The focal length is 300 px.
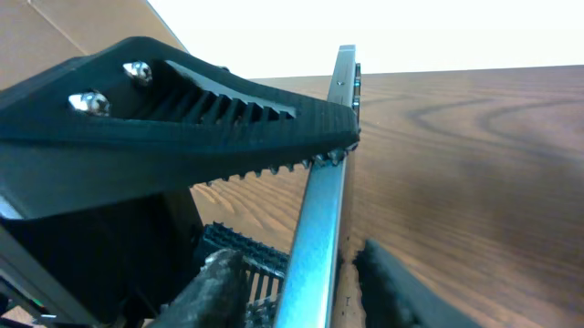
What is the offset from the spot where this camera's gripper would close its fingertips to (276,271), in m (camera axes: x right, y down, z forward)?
(-0.006, 0.016, 0.042)

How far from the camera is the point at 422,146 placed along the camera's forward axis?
0.401 metres

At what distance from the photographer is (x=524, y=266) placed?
0.262 meters

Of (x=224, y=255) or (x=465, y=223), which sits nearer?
(x=224, y=255)

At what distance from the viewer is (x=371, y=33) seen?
0.505 m

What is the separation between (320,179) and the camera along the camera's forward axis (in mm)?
75

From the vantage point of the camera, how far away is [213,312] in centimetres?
6.9

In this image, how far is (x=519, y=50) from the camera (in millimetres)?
396

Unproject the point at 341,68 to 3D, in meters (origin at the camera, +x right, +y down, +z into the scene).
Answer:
(0.021, -0.038, 0.119)

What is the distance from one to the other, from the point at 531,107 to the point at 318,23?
0.363m

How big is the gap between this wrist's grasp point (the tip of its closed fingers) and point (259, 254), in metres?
0.054

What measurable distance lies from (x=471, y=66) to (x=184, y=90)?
495 millimetres

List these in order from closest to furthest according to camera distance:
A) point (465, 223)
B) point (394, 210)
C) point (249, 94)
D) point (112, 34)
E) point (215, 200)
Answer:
1. point (249, 94)
2. point (465, 223)
3. point (394, 210)
4. point (215, 200)
5. point (112, 34)

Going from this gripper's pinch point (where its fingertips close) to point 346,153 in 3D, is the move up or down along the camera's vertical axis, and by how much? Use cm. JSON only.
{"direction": "up", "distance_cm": 3.7}

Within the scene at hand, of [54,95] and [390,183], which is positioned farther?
[390,183]

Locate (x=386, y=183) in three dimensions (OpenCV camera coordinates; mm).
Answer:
(128, 28, 391)

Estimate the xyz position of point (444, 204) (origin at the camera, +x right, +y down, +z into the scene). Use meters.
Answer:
(0.177, 0.048, 0.335)

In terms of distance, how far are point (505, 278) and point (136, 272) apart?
0.992 ft

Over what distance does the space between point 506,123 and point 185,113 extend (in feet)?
1.356

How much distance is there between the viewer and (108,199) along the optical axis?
61 millimetres

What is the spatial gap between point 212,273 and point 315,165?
0.131ft

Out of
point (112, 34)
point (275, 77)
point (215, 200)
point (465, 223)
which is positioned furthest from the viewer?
point (112, 34)

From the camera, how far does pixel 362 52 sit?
54.6 cm

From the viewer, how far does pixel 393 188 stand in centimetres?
38.0

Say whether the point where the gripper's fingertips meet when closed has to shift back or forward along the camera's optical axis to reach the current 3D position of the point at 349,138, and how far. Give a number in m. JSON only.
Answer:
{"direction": "back", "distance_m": 0.024}
